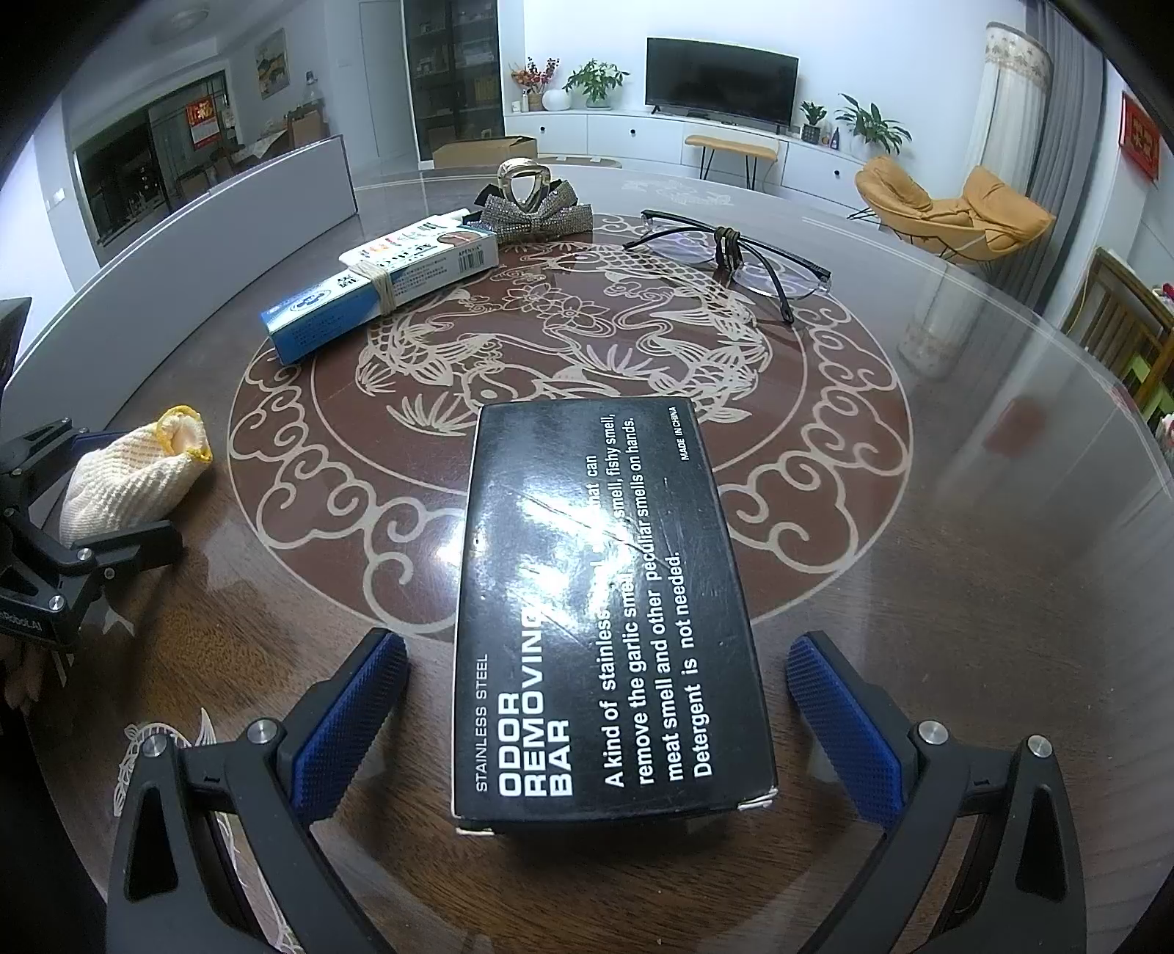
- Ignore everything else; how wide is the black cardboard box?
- About 6.6 centimetres across.
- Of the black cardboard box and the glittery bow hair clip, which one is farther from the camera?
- The glittery bow hair clip is deeper.
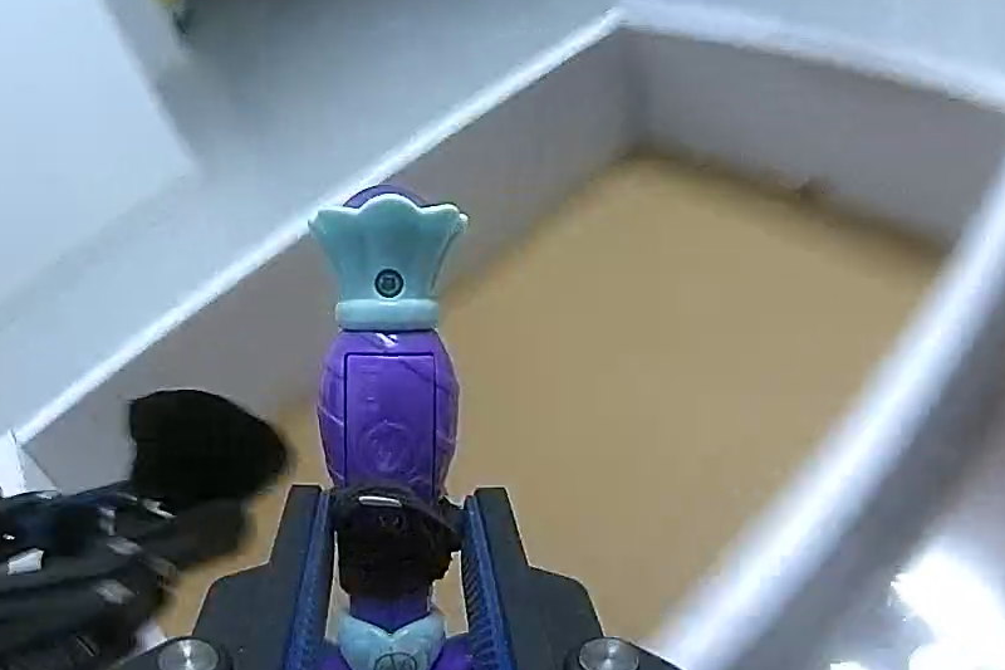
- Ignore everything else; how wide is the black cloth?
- About 3.5 centimetres across.
